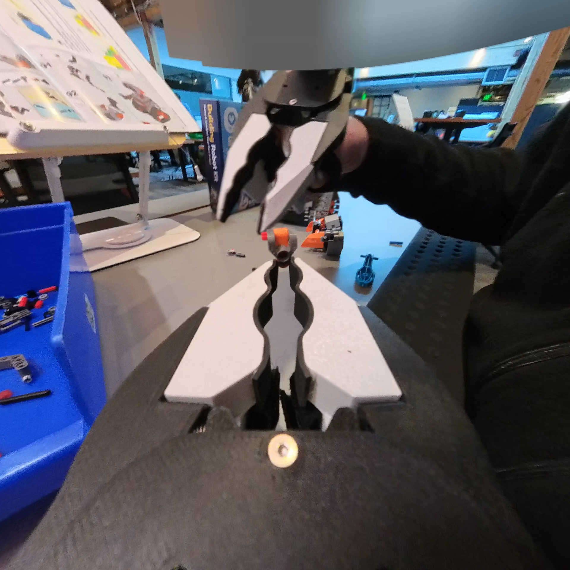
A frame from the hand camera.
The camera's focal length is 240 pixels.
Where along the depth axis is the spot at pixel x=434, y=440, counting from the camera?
54 mm
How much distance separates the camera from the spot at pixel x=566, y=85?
3901 mm
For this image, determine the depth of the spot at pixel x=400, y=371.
69 mm
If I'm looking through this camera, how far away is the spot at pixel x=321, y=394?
69 mm
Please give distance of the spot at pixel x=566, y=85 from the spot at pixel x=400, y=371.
6792 mm
